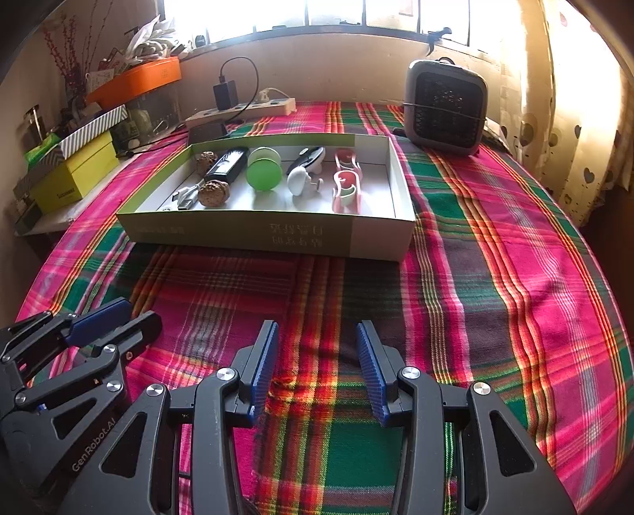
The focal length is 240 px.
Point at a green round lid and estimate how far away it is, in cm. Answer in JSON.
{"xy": [264, 174], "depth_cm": 20.8}
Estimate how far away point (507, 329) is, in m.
0.12
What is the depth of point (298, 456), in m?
0.09
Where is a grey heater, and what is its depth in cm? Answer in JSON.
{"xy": [446, 107], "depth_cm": 23.6}
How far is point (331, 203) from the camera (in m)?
0.20
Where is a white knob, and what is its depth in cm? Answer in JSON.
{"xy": [299, 180], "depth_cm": 19.7}
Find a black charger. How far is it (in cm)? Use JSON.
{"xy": [225, 96], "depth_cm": 41.1}
